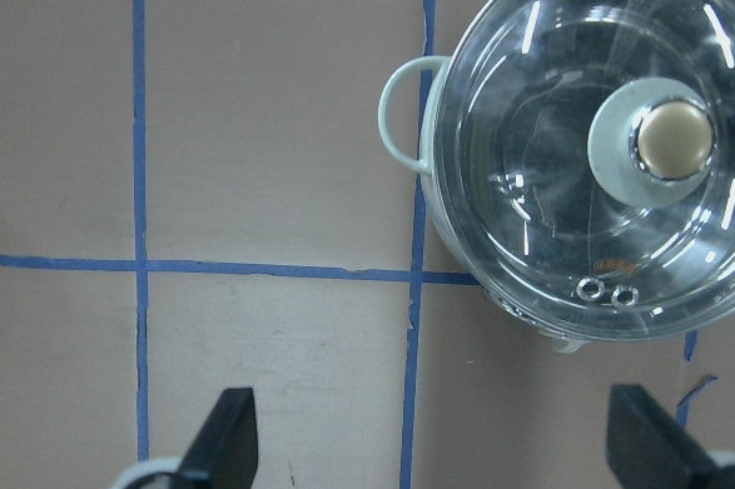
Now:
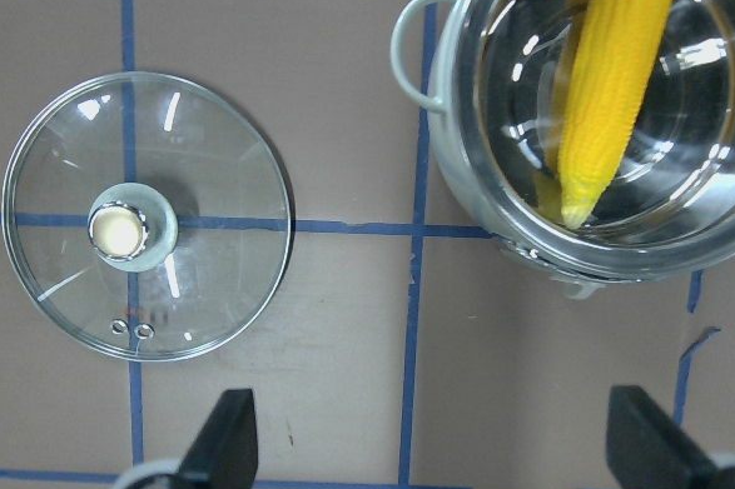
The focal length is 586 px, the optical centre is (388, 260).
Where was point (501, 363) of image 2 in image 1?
[498, 408]
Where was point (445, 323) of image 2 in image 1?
[442, 368]
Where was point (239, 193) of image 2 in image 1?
[243, 240]
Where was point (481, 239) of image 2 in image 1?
[475, 287]
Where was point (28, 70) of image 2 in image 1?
[46, 124]
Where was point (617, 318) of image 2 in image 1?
[614, 365]
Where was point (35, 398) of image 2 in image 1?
[47, 434]
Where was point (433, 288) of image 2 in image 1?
[431, 333]
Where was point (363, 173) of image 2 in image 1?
[363, 221]
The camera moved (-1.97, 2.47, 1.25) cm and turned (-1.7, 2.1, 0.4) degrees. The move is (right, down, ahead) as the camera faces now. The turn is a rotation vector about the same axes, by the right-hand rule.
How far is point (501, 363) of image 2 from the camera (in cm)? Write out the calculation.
Same point in image 1: (498, 408)
Lens distortion: small
Without the rotation = (498, 408) rotated by (1.7, -2.1, -0.4) degrees = (476, 388)
Parallax in x = 476 - 501 = -25 px
Pixels from centre = 476 - 388 = 88 px
Depth = (focal length * move right - pixels from centre * move ahead) / parallax = (586 * (-1.97) - 88 * 1.25) / (-25) = (-1154.42 - 110) / (-25) = -1264.42 / (-25) = 50.6 cm
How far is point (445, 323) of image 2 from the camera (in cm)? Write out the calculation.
Same point in image 1: (442, 368)
Lens distortion: small
Without the rotation = (442, 368) rotated by (1.7, -2.1, -0.4) degrees = (421, 350)
Parallax in y = 350 - 323 = 27 px
Pixels from centre = 350 - 260 = 90 px
Depth = (focal length * move down - pixels from centre * move ahead) / parallax = (586 * 2.47 - 90 * 1.25) / 27 = (1447.42 - 112.5) / 27 = 1334.92 / 27 = 49.4 cm
